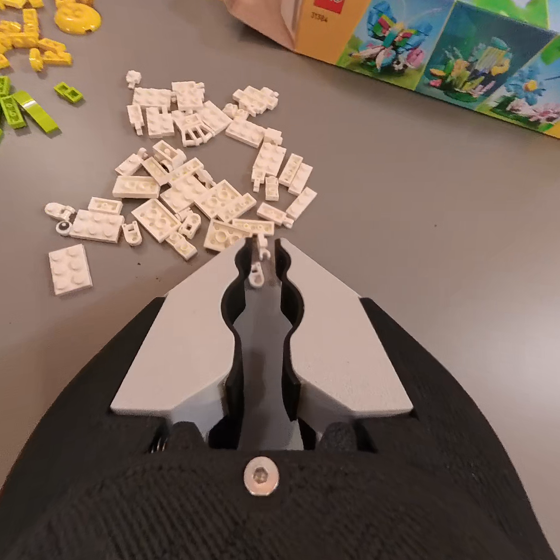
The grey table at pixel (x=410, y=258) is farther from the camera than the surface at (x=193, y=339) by 4.2 inches.
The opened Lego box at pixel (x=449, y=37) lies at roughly 8.0 inches from the camera.
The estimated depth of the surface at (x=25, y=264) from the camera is 5.8 inches.
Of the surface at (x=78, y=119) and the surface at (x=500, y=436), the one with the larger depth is the surface at (x=78, y=119).
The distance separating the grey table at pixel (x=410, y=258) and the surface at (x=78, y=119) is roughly 8.9 inches.
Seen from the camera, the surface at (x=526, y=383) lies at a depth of 6.7 inches.
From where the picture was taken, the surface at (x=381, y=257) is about 7.2 inches away.
